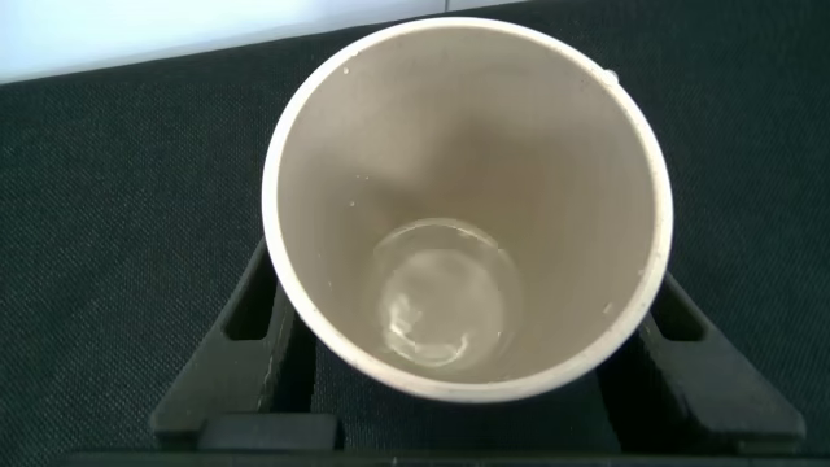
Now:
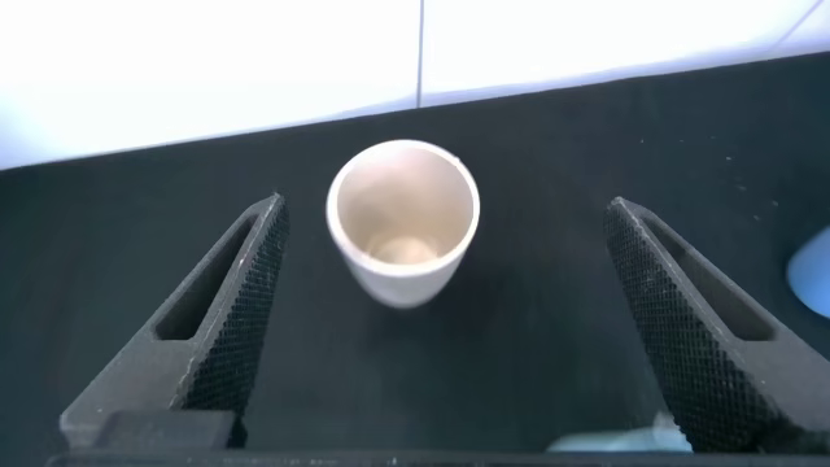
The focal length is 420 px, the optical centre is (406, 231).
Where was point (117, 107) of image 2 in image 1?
out of view
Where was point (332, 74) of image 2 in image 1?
out of view
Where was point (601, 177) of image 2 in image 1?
[783, 131]
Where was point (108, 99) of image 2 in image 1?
out of view
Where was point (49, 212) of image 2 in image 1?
out of view
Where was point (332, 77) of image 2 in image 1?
out of view
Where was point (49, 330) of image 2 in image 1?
out of view
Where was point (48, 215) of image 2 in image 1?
out of view
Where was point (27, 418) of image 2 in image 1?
out of view
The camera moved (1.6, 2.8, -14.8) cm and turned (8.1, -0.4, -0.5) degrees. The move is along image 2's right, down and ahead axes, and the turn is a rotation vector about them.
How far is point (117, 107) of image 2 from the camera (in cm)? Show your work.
In image 1: out of view, so can't triangulate
Depth ≈ 34.0 cm
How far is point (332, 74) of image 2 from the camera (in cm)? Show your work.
In image 1: out of view, so can't triangulate
Depth ≈ 36.3 cm
